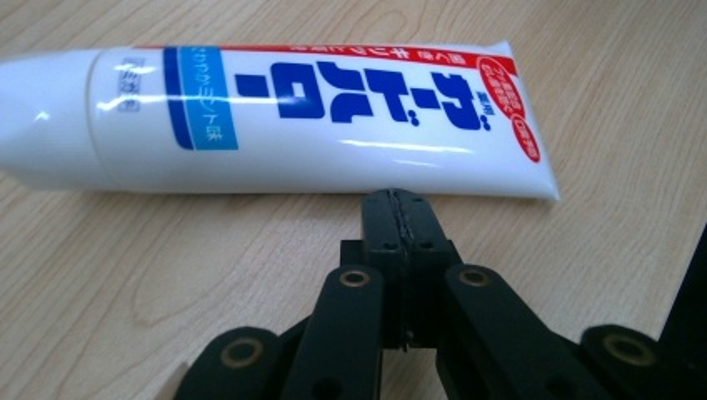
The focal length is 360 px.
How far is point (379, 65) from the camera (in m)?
0.10
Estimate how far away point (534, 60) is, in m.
0.14
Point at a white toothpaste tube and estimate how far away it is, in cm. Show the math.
Location: (344, 119)
Endpoints: (278, 192), (280, 47)
Size in pixels = sqrt((280 - 278)**2 + (192 - 47)**2) = 145 px
Actual size ~ 4.0 cm
Depth = focal length * actual size / size in pixels = 360 * 4.0 / 145 = 9.9 cm
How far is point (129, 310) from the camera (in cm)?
10.7
